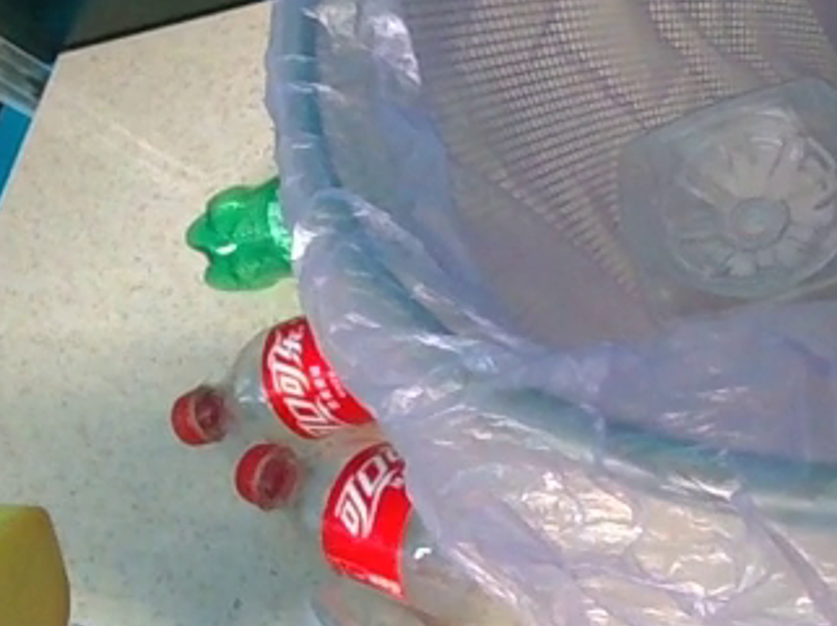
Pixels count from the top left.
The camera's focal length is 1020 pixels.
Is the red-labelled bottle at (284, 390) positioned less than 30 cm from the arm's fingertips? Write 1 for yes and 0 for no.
0

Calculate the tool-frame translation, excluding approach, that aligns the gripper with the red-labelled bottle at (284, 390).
left 11.2 cm, down 23.5 cm

